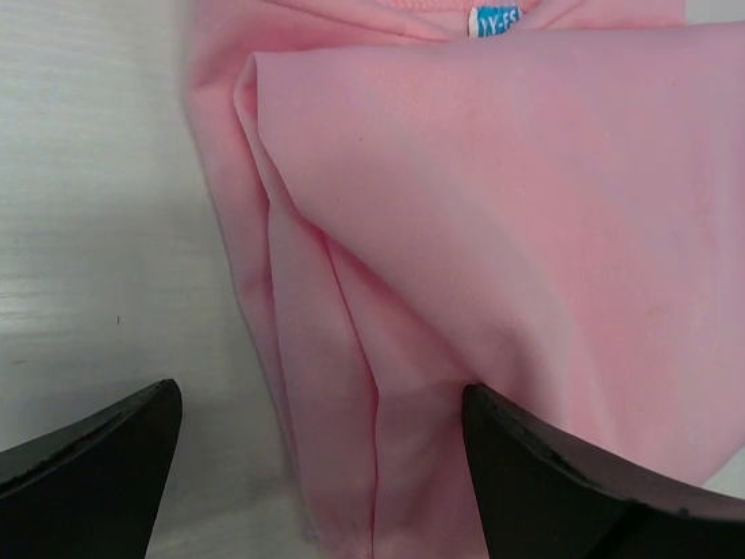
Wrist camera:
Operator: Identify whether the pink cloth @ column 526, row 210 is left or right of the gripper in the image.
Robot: right
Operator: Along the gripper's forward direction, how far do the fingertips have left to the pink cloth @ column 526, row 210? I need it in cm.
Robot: 4.7 cm
